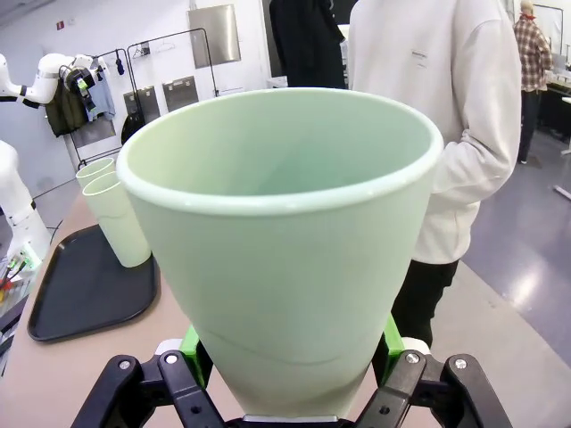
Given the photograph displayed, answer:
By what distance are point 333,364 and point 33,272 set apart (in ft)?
3.480

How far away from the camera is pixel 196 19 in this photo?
3436mm

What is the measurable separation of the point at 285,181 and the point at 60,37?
4.683m

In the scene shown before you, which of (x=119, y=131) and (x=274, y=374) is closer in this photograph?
(x=274, y=374)

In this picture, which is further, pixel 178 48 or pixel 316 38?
pixel 178 48

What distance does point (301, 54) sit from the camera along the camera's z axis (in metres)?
2.019

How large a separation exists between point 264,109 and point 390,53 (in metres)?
0.498

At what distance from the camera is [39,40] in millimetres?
2799

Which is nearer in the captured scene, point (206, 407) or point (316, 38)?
point (206, 407)

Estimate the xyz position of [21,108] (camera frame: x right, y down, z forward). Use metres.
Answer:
(-3.430, -1.507, 2.980)

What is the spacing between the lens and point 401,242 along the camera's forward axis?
65mm

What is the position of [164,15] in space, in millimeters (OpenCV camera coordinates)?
(-1536, -2631, 3279)

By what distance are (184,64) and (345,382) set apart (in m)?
4.351

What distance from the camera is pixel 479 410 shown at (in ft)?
0.216

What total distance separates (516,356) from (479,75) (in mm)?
1324

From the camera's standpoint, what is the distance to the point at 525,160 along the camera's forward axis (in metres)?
2.618

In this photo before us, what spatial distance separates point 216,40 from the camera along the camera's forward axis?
3.659m

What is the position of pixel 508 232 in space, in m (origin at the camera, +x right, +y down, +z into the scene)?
(1.493, 0.052, 1.834)

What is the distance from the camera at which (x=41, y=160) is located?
3.410 meters

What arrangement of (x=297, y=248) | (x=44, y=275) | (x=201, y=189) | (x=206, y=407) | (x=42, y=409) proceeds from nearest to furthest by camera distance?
(x=297, y=248), (x=206, y=407), (x=201, y=189), (x=42, y=409), (x=44, y=275)

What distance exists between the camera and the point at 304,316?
0.067 meters

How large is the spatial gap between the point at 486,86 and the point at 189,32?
412.9 cm

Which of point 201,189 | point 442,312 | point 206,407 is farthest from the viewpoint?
point 442,312
